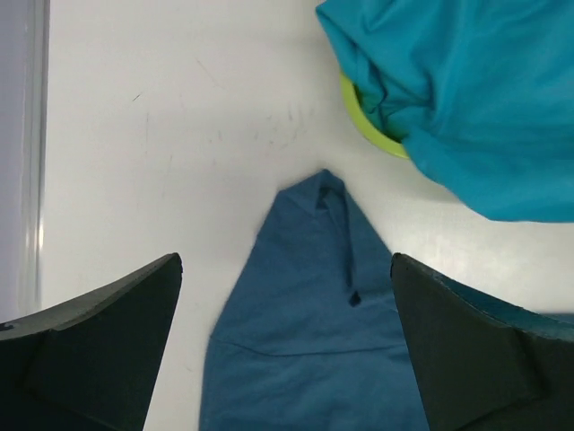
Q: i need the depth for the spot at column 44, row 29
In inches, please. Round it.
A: 15 inches
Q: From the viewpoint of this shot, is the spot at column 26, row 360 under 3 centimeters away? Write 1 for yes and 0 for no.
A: 0
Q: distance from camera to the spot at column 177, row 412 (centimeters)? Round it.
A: 37 centimeters
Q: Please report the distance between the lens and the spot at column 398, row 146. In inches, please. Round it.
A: 9 inches
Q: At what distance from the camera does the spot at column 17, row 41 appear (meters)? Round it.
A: 0.40 meters
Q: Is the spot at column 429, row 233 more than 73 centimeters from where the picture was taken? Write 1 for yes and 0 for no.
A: 0
